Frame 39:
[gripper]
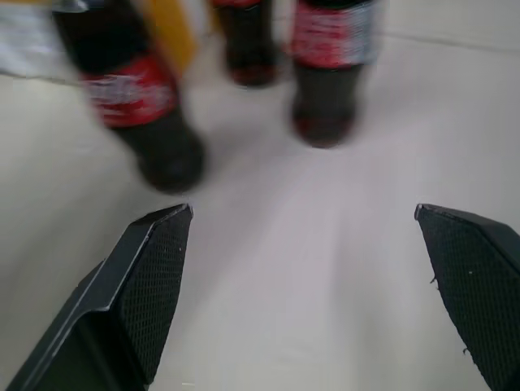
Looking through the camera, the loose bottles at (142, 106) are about 18 cm away.
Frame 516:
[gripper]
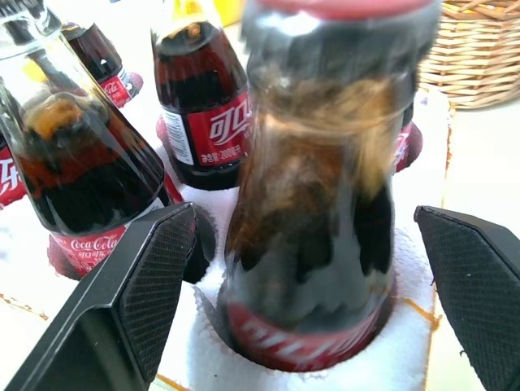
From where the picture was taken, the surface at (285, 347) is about 8 cm away.
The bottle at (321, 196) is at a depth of 7 cm.
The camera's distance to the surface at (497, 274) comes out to 6 cm.
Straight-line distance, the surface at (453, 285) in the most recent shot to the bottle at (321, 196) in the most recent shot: 4 cm.
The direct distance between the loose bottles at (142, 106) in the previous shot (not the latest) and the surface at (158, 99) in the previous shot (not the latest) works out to 1 cm.
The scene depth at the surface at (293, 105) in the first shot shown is 24 cm.
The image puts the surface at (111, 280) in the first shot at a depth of 6 cm.
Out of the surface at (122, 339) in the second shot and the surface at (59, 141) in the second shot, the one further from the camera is the surface at (59, 141) in the second shot.
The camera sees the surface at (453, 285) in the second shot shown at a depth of 8 cm.
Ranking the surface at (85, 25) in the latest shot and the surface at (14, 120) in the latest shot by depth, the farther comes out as the surface at (85, 25) in the latest shot.
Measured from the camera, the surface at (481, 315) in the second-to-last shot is 7 cm away.
